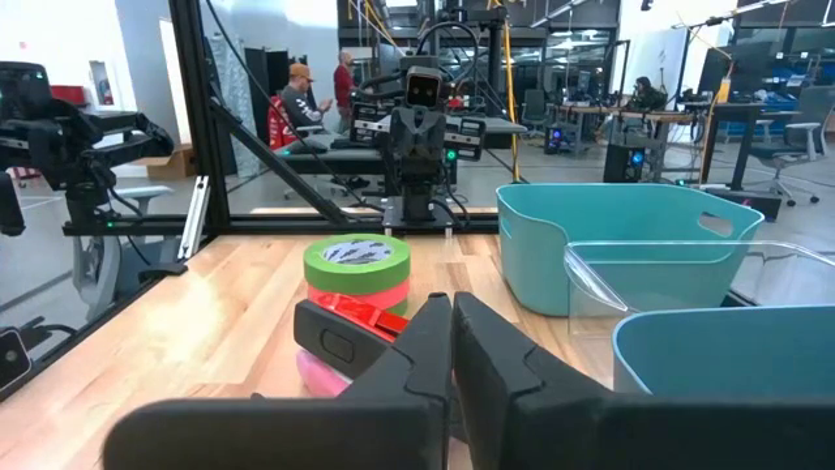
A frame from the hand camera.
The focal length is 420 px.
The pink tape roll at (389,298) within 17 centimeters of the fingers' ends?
No
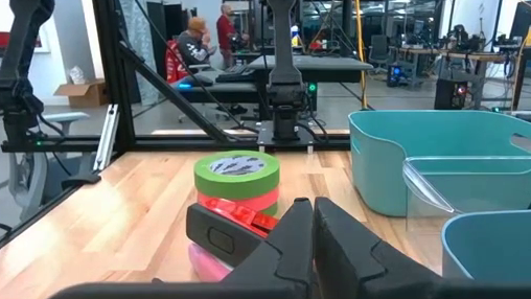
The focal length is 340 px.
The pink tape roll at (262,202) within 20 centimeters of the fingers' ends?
No
